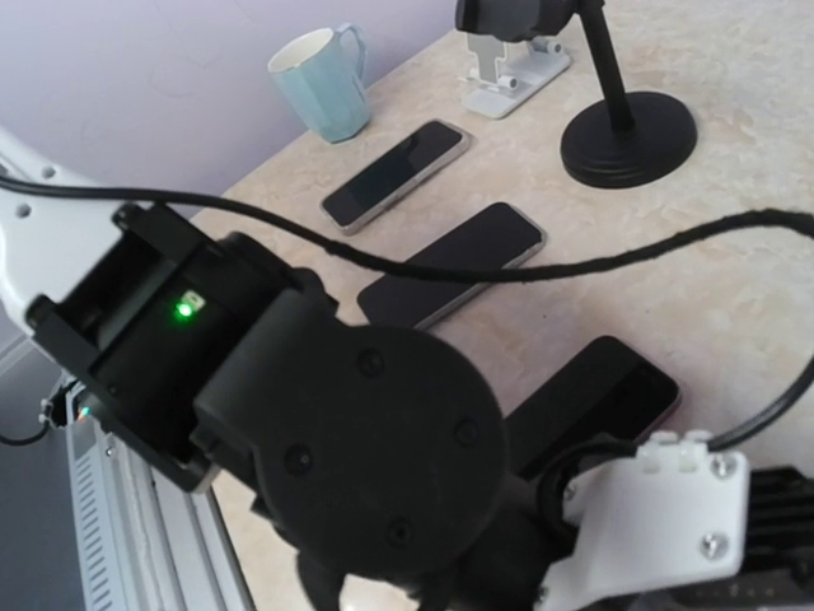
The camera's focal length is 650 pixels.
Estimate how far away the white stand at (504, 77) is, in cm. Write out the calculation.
Physical size ≈ 8.5 cm
Edges: (468, 76), (552, 79)
Size in the image = √((552 − 468)² + (79 − 76)²) = 84 px
Depth = focal length × physical size / size in the image = 650 × 8.5 / 84 = 65.8 cm
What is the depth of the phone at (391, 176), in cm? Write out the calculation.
Physical size ≈ 14.9 cm
Edges: (333, 220), (457, 128)
Size in the image = √((457 − 333)² + (220 − 128)²) = 154 px
Depth = focal length × physical size / size in the image = 650 × 14.9 / 154 = 62.9 cm
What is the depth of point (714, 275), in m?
0.393
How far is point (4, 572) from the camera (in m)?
0.501
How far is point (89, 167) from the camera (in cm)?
73.5
